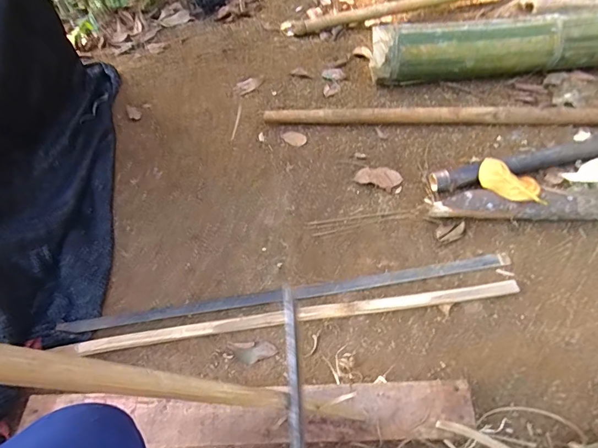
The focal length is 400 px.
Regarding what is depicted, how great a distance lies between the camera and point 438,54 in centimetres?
103.8

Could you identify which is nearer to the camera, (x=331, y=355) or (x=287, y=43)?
(x=331, y=355)

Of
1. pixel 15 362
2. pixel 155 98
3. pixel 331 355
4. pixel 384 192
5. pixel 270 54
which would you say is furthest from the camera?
pixel 270 54

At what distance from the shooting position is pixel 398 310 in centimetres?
76.9

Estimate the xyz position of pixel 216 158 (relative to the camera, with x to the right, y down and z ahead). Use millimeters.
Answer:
(-211, -168, 1022)

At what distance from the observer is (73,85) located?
1.07 m

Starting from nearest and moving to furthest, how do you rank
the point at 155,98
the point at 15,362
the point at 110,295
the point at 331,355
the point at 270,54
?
the point at 15,362, the point at 331,355, the point at 110,295, the point at 155,98, the point at 270,54

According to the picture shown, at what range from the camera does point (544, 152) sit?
0.94 meters

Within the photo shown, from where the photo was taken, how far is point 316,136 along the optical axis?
1.03 m

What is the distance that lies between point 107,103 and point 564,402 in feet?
4.15

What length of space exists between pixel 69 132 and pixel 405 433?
1023mm

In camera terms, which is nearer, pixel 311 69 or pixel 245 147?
pixel 245 147

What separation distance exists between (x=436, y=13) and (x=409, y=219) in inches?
33.56

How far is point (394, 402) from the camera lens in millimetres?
644

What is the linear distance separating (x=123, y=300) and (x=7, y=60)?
599 millimetres

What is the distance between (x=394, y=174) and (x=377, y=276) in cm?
28.1

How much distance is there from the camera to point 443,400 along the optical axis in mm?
641

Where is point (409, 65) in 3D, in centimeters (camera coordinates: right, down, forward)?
(29.0, -41.4, 105.0)

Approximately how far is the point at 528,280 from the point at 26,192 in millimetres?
1065

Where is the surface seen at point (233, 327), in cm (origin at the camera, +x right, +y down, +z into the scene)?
(-12.4, 19.6, 76.2)

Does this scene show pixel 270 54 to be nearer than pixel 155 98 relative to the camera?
No

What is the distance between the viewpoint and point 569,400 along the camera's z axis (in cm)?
67.8

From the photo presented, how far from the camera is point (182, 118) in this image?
1.10 metres
